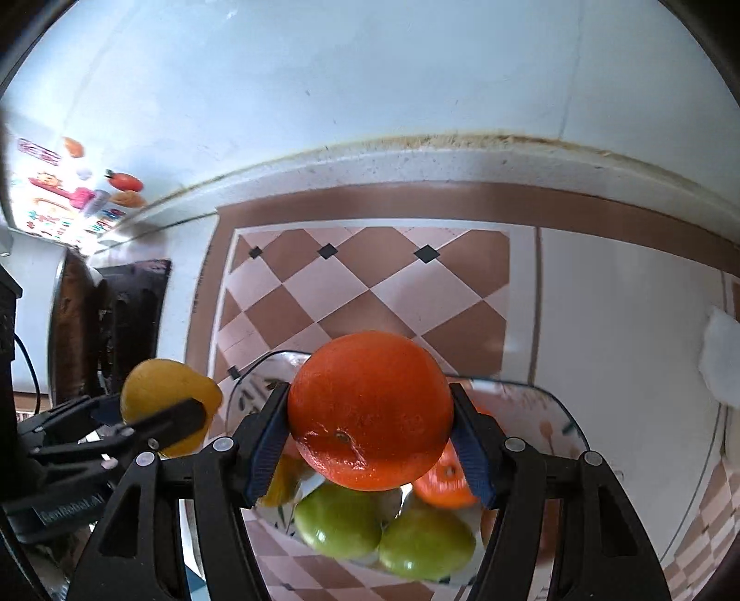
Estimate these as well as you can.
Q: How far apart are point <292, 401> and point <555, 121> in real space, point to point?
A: Approximately 214 mm
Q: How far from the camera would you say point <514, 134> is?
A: Approximately 148 mm
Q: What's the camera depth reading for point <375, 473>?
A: Approximately 89 mm
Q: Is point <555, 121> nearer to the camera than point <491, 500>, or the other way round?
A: Point <491, 500>
